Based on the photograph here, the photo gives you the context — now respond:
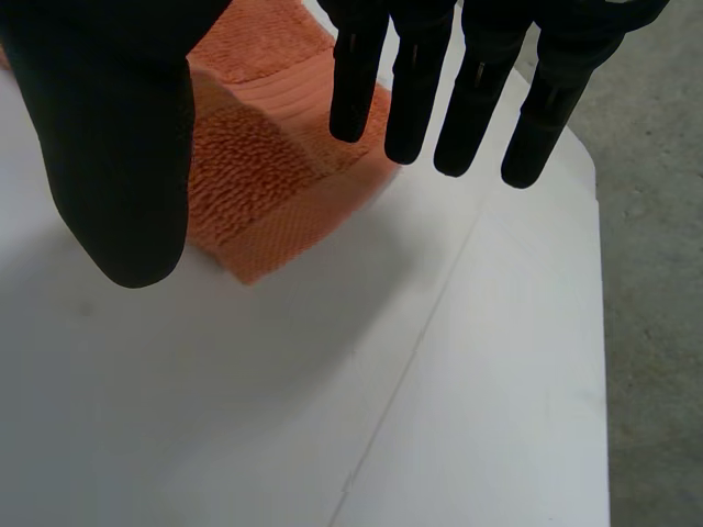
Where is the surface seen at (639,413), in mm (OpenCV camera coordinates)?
(548, 288, 804)

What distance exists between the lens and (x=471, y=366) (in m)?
0.196

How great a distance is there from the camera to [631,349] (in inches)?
29.29

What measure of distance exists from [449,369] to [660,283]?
25.67 inches

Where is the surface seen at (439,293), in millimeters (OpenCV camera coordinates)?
(44, 16, 209)

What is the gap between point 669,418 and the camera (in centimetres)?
78.1

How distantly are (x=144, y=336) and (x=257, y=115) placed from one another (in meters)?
0.111

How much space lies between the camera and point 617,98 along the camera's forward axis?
1.859ft

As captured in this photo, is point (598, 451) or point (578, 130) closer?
point (598, 451)

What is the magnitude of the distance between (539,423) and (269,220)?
158 mm

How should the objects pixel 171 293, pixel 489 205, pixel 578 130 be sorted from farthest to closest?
1. pixel 578 130
2. pixel 489 205
3. pixel 171 293

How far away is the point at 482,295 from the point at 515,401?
5.6 cm

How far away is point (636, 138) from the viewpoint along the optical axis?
581 millimetres

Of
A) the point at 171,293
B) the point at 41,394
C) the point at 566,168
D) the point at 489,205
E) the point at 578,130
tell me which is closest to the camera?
the point at 41,394

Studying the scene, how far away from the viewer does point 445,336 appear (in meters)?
0.195

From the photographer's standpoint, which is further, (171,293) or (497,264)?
(497,264)

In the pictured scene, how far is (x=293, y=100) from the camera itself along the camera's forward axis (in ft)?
0.686

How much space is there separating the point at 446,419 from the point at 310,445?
64 mm

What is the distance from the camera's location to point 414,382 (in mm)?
170

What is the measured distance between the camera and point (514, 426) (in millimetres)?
192

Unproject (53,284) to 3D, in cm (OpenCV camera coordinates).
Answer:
(-7.6, 0.7, 11.1)

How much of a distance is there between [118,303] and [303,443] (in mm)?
67

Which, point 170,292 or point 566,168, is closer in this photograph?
point 170,292
